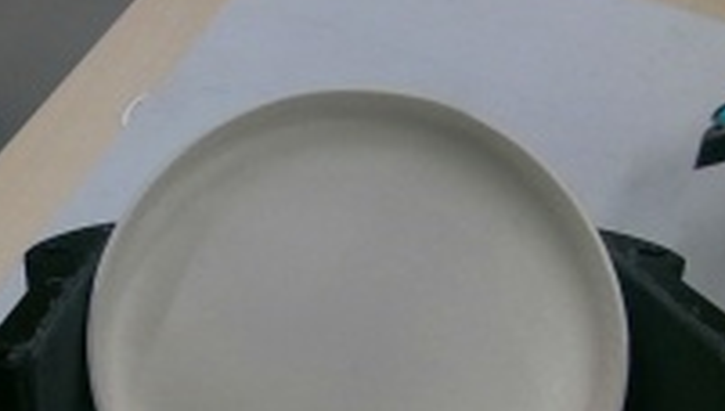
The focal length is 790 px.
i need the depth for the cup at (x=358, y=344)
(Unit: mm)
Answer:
Approximately 86 millimetres.
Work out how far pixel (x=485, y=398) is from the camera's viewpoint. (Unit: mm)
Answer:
Depth: 85 millimetres.
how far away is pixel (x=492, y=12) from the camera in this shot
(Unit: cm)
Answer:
Around 56.3 centimetres.
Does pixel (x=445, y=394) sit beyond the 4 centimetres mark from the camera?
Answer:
yes
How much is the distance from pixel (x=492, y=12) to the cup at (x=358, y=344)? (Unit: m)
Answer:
Somewhere around 0.507 metres.
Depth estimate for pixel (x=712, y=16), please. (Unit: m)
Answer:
Pixel (x=712, y=16) sits about 0.581 metres away.
